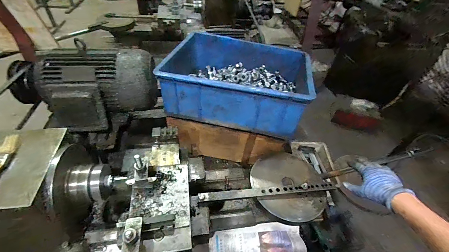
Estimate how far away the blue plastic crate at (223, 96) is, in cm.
67.0
